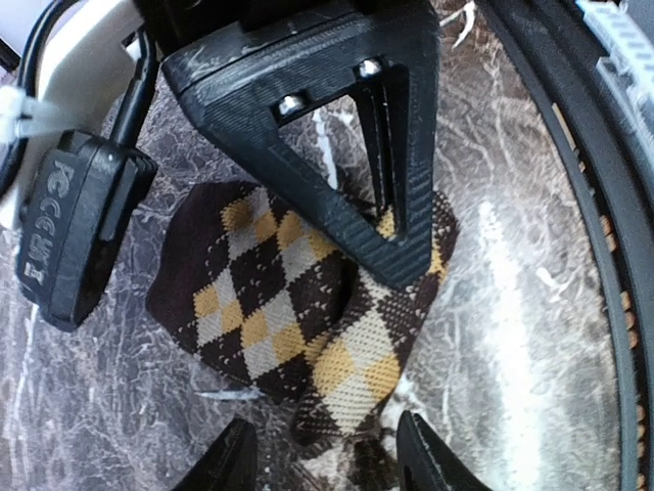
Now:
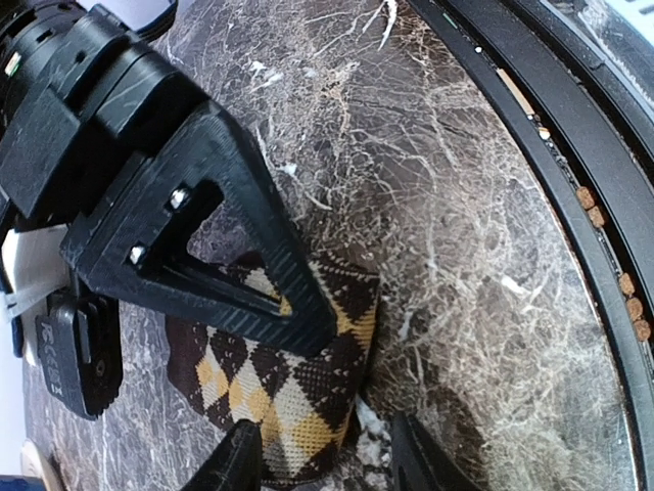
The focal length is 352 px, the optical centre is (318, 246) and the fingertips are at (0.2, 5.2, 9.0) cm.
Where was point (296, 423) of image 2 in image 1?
[372, 363]
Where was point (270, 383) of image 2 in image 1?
[308, 319]
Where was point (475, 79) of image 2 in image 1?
[537, 103]
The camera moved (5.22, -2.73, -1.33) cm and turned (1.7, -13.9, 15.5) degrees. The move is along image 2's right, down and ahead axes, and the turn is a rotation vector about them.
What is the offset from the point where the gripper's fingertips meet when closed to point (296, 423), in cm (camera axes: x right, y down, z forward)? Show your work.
Match in image 1: (372, 363)
Lens distortion: large, but it mostly cancels out here
Corrected for the turn = (372, 363) rotated by (-1.7, 13.9, -15.5) degrees = (499, 352)
Shift in x = 499 - 296 = 203 px
Pixels from centre = 499 - 318 = 181 px
Depth = (focal length × move right - pixels from centre × move ahead) / shift = (352 × 5.22 - 181 × (-1.33)) / 203 = (1837.44 - (-240.73)) / 203 = 2078.17 / 203 = 10.2 cm
Right of the camera ≈ -0.7 cm
Down from the camera ≈ 5.6 cm
Offset = (right, down, depth) - fingertips = (-0.7, 5.6, 10.2) - (0.2, 5.2, 9.0) = (-0.9, 0.4, 1.2) cm
Would the fingertips close on that exact spot? maybe
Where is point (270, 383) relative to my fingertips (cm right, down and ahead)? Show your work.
Match in image 1: (308, 319)
Lens distortion: small
Corrected for the turn = (308, 319) rotated by (-1.7, 13.9, -15.5) degrees = (416, 320)
Shift in x = 416 - 270 = 146 px
Pixels from centre = 416 - 318 = 98 px
Depth = (focal length × move right - pixels from centre × move ahead) / shift = (352 × 5.22 - 98 × (-1.33)) / 146 = (1837.44 - (-130.34)) / 146 = 1967.78 / 146 = 13.5 cm
Right of the camera ≈ -2.0 cm
Down from the camera ≈ 5.5 cm
Offset = (right, down, depth) - fingertips = (-2.0, 5.5, 13.5) - (0.2, 5.2, 9.0) = (-2.2, 0.3, 4.5) cm
Would the fingertips close on that exact spot? no
